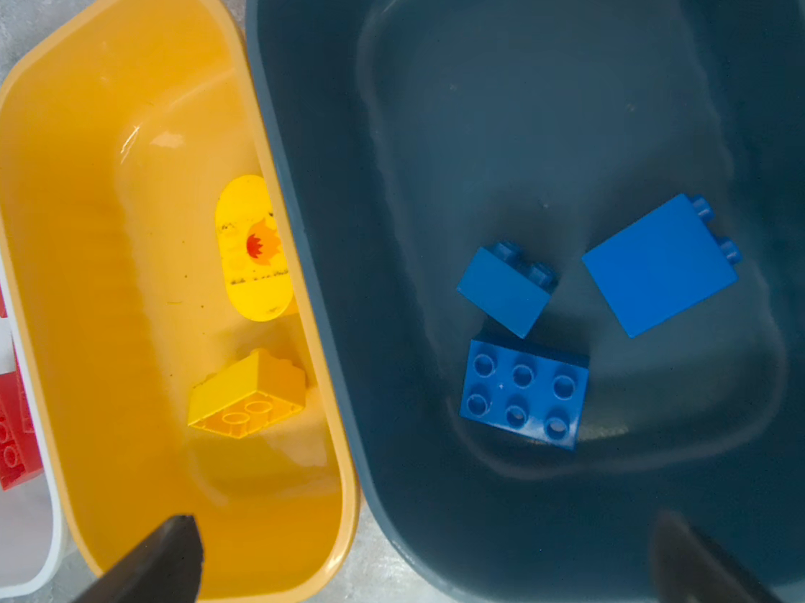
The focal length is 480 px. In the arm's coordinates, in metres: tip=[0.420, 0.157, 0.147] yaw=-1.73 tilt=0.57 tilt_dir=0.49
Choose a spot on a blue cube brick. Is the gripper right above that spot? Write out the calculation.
Blue cube brick: pixel (661, 265)
Going straight down, the gripper lands at: (519, 395)
Gap right in the picture ≈ 0.051 m
Gap up in the picture ≈ 0.049 m
Picture right, in the arm's axes = (cos(yaw), sin(yaw)) = (cos(-1.73), sin(-1.73)) = (-0.159, -0.987)
Picture up, in the arm's axes = (-sin(yaw), cos(yaw)) = (0.987, -0.159)
Move = gap right × picture right + gap up × picture up = 0.051 × (-0.159, -0.987) + 0.049 × (0.987, -0.159) = (0.040, -0.058) m
Target = tip + move = (0.420, 0.157) + (0.040, -0.058) = (0.460, 0.099) m
Distance to move = √(0.040² + (-0.058)²) = 0.070 m
Lined up (within 0.02 m)? 0.070 ≥ 0.02, so no
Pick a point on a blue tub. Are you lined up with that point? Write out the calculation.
Blue tub: pixel (542, 38)
Going straight down, the gripper lands at: (519, 395)
Gap right in the picture ≈ 0.007 m
Gap up in the picture ≈ 0.137 m
Picture right, in the arm's axes = (cos(yaw), sin(yaw)) = (cos(-1.73), sin(-1.73)) = (-0.159, -0.987)
Picture up, in the arm's axes = (-sin(yaw), cos(yaw)) = (0.987, -0.159)
Move = gap right × picture right + gap up × picture up = 0.007 × (-0.159, -0.987) + 0.137 × (0.987, -0.159) = (0.134, -0.029) m
Target = tip + move = (0.420, 0.157) + (0.134, -0.029) = (0.554, 0.128) m
Distance to move = √(0.134² + (-0.029)²) = 0.137 m
Lined up (within 0.02 m)? 0.137 ≥ 0.02, so no
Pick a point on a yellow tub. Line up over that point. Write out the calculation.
Yellow tub: pixel (124, 131)
Going straight down, the gripper lands at: (519, 395)
Gap right in the picture ≈ -0.225 m
Gap up in the picture ≈ 0.121 m
Picture right, in the arm's axes = (cos(yaw), sin(yaw)) = (cos(-1.73), sin(-1.73)) = (-0.159, -0.987)
Picture up, in the arm's axes = (-sin(yaw), cos(yaw)) = (0.987, -0.159)
Move = gap right × picture right + gap up × picture up = -0.225 × (-0.159, -0.987) + 0.121 × (0.987, -0.159) = (0.155, 0.203) m
Target = tip + move = (0.420, 0.157) + (0.155, 0.203) = (0.575, 0.360) m
Distance to move = √(0.155² + 0.203²) = 0.255 m
Lined up already (within 0.02 m)? 0.255 ≥ 0.02, so no
